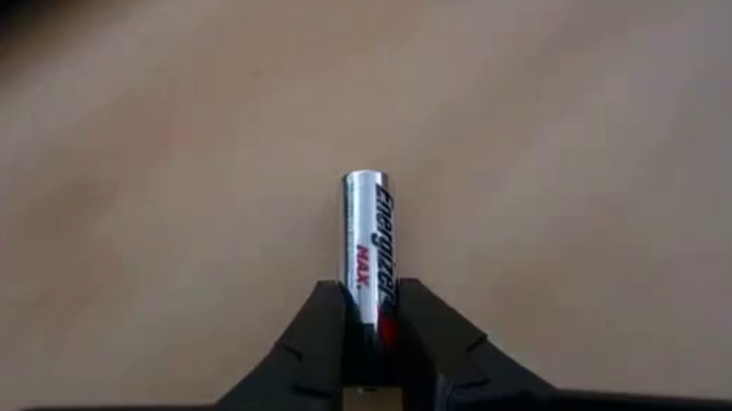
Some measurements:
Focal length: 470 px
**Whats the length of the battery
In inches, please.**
1.9 in

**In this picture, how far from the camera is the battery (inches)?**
4.1 in

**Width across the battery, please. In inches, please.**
0.5 in

